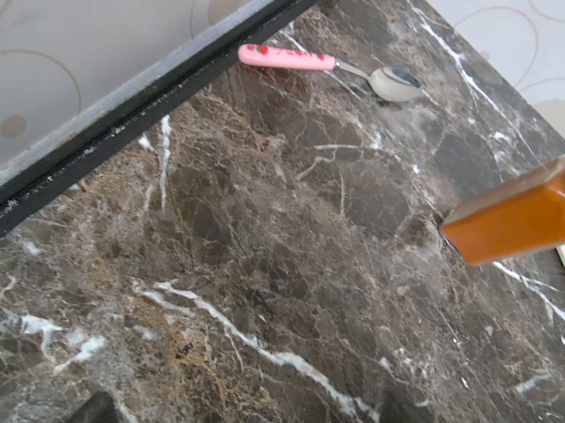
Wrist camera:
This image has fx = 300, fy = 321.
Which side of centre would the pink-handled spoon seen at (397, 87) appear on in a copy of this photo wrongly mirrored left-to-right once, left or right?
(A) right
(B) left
(B)
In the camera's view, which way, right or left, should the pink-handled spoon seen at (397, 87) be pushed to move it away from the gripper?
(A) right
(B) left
(A)
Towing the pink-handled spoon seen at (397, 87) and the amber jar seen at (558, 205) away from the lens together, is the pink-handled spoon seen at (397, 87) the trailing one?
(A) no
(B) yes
(A)
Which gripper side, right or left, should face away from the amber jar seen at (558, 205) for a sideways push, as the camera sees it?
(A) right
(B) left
(B)
